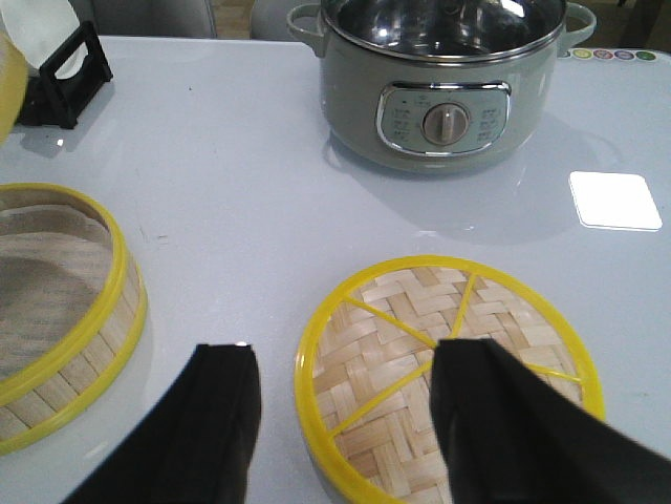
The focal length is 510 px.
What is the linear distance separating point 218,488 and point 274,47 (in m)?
0.747

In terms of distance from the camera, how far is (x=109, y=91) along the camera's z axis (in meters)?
0.675

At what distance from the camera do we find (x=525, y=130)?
522mm

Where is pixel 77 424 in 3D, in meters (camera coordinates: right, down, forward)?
(-0.185, 0.133, 0.377)

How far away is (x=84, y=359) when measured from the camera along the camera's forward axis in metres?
0.363

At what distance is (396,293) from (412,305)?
0.019 metres

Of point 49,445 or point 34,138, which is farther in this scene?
point 34,138

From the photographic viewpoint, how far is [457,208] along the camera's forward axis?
521 mm

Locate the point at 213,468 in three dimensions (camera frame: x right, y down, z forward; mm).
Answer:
(-16, 31, 71)

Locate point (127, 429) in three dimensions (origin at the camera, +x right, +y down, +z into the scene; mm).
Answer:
(-147, 136, 374)

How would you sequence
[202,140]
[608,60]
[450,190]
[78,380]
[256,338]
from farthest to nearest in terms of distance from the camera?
1. [608,60]
2. [202,140]
3. [450,190]
4. [256,338]
5. [78,380]

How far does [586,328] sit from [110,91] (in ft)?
2.015

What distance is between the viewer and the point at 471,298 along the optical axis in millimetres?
410

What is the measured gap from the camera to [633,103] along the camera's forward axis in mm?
637

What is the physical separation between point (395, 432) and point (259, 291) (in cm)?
17.7

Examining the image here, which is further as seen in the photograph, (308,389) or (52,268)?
(52,268)

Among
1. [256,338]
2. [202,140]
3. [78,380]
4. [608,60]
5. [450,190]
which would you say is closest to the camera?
[78,380]

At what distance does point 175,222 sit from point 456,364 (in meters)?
0.455

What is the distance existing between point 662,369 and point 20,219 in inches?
21.51

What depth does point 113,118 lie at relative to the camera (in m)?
0.635

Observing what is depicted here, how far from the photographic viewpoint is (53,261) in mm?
441

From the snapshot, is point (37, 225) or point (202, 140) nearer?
point (37, 225)

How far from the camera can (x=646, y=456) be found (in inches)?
2.64
